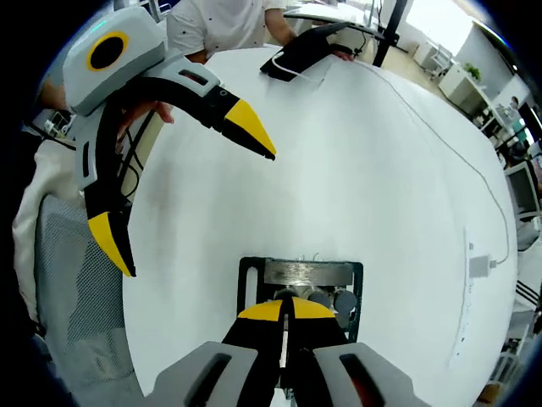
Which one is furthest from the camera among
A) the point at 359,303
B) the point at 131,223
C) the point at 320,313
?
the point at 131,223

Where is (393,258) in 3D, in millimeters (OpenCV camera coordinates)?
(146, 56, 193)

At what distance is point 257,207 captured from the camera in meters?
0.206

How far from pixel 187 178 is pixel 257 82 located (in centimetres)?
22.6

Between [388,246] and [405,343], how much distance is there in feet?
0.507

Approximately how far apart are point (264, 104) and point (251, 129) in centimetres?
18.5

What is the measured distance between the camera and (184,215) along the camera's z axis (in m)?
0.201

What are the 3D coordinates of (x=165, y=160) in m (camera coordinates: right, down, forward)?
(-0.172, -0.081, 0.222)

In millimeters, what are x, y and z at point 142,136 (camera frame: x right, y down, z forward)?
(-1235, -698, 1152)

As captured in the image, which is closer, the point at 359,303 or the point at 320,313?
the point at 320,313

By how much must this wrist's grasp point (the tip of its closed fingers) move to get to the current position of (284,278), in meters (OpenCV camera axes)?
(0.000, -0.008, 0.018)

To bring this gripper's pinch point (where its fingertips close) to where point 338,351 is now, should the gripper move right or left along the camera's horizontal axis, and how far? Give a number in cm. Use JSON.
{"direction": "right", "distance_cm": 1.8}

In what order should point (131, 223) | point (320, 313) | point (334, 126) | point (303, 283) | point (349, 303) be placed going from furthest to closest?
point (334, 126), point (131, 223), point (303, 283), point (349, 303), point (320, 313)

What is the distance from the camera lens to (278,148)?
22.9cm

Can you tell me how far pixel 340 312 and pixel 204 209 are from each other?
181 millimetres

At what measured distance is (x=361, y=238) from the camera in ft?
0.654

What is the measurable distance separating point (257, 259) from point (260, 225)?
3.8cm

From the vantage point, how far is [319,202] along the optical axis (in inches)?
8.28

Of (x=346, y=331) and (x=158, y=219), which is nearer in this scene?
(x=346, y=331)

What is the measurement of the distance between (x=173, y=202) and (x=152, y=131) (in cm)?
158.4

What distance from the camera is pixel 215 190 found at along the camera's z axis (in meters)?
0.211

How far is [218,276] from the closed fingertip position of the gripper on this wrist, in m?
0.093

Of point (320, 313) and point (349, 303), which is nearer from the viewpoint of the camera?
point (320, 313)

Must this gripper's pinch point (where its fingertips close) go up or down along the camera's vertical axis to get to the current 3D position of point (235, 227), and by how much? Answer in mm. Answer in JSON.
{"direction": "up", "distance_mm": 47}

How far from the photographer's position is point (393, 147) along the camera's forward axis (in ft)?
0.792

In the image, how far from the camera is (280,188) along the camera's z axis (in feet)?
0.700

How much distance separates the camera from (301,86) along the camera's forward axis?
273 millimetres
